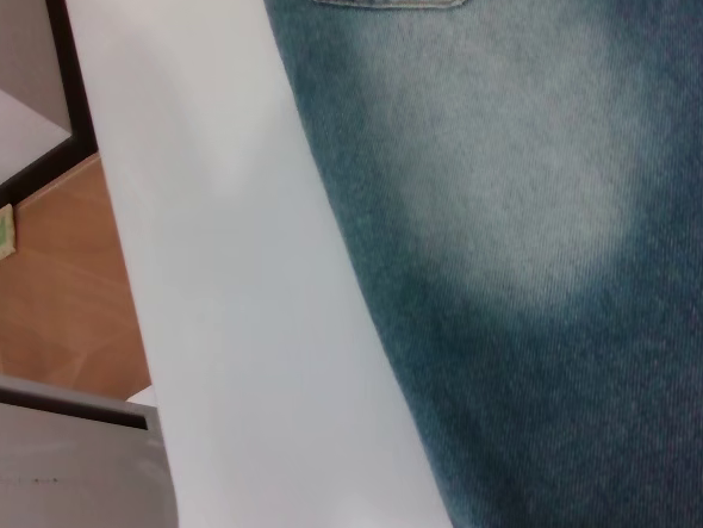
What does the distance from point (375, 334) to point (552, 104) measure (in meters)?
0.099

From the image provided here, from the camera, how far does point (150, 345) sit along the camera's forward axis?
296mm

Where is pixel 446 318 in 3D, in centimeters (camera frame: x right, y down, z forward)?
(3.2, 1.8, 24.1)

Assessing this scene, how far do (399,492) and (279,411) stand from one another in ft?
0.177

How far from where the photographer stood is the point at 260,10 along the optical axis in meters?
0.312

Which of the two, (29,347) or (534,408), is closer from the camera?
(534,408)

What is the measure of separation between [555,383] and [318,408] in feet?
0.272

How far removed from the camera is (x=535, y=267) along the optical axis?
234mm

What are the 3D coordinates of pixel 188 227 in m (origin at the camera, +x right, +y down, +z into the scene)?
(-0.068, -0.015, 0.302)

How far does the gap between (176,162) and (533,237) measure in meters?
0.159

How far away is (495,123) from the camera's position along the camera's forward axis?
9.95 inches

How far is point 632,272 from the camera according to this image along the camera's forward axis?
0.221m

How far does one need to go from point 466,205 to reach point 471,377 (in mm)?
59

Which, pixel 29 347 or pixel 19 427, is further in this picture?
pixel 29 347

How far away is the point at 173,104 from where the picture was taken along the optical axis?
32.3 cm

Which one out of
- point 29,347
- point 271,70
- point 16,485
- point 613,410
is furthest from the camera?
point 29,347

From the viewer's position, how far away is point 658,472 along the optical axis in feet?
0.665

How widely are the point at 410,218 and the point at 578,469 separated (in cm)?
9.9

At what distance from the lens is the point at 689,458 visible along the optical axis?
20.0 cm

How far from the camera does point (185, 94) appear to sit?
32.1 cm

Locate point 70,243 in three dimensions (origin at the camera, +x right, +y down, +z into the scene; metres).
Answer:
(-0.521, -0.038, 1.358)

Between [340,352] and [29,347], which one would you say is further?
[29,347]

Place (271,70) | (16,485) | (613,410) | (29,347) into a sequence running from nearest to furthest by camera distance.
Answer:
(613,410), (271,70), (16,485), (29,347)
